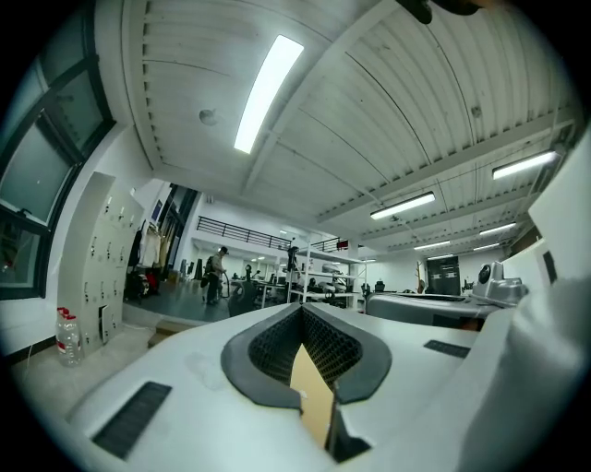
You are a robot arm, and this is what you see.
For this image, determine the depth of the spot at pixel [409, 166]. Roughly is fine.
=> 1.6 m.
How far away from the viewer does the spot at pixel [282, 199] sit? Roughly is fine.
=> 2.9 m.
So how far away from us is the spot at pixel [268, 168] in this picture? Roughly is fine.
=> 2.0 m.
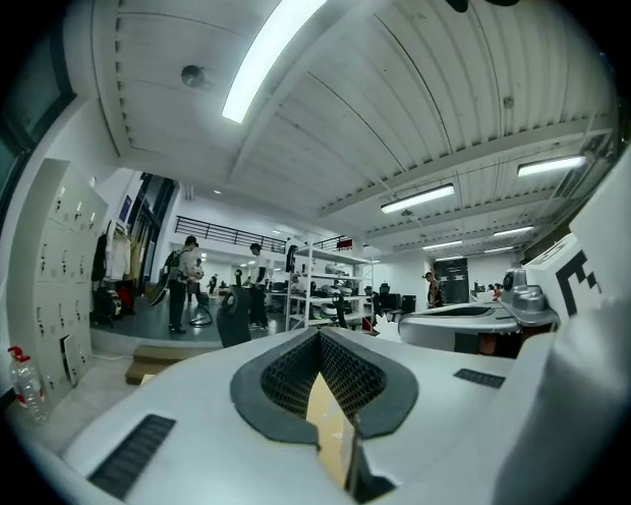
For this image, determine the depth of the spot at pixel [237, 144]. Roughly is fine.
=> 1.6 m.
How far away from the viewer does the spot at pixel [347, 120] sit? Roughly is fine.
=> 1.3 m.
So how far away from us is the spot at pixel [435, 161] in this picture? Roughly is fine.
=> 1.6 m.
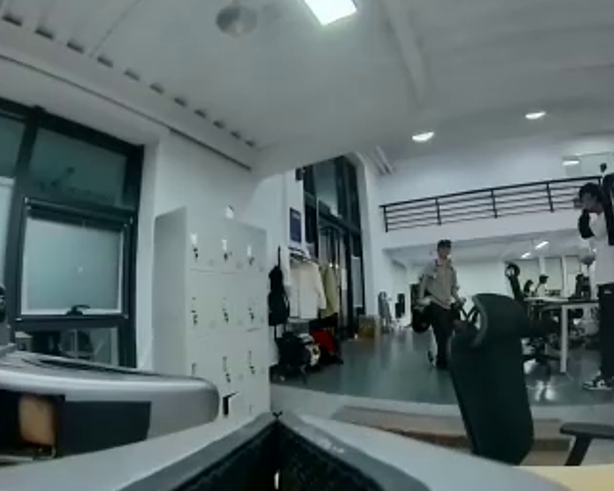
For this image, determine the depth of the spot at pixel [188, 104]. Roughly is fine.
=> 2.3 m.
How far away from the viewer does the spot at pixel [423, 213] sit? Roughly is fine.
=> 5.6 m.
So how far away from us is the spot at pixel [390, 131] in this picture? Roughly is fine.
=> 2.4 m.
